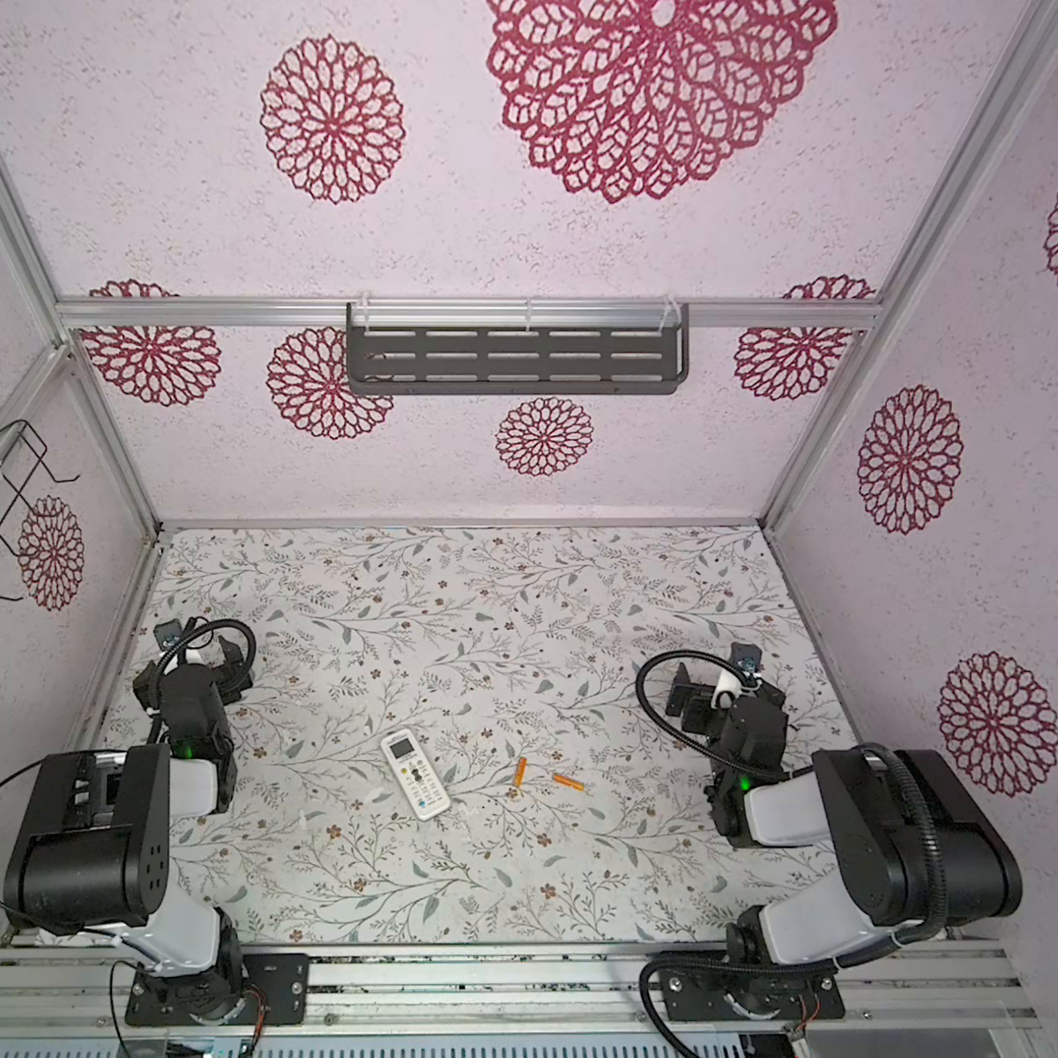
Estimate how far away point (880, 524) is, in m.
0.997
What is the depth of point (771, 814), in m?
0.658
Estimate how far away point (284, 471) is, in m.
1.188
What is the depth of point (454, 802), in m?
0.892
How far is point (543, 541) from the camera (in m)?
1.213
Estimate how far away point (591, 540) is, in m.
1.213
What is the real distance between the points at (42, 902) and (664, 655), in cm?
67.3
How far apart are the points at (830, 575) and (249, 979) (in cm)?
106.2
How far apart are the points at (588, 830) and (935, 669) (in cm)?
51.8
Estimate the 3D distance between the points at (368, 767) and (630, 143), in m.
0.873
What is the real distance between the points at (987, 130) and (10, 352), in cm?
123.6
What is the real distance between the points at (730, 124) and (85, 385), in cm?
95.6
